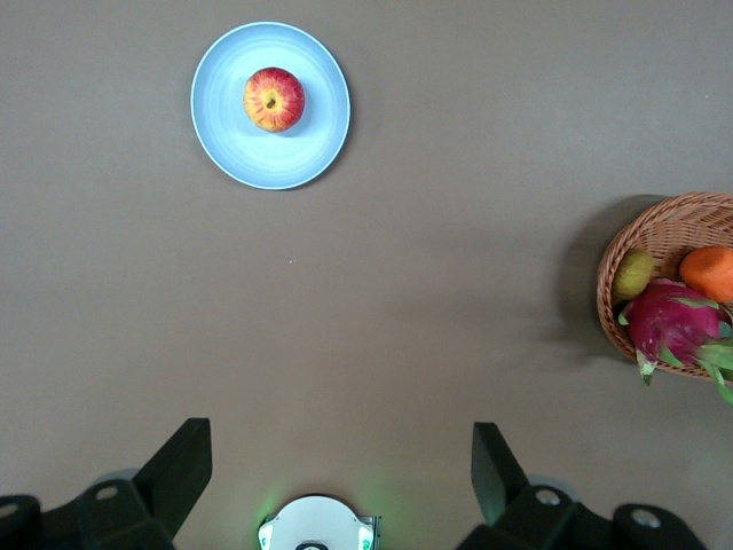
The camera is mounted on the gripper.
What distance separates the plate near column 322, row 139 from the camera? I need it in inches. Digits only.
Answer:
22.6
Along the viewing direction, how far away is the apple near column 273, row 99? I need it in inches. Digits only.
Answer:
20.0
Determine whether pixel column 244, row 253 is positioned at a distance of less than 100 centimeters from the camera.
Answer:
Yes.
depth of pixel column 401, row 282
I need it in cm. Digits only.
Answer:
63.5
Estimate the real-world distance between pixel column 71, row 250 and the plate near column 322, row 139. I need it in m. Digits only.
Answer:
0.379
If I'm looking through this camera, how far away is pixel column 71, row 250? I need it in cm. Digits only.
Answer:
60.8
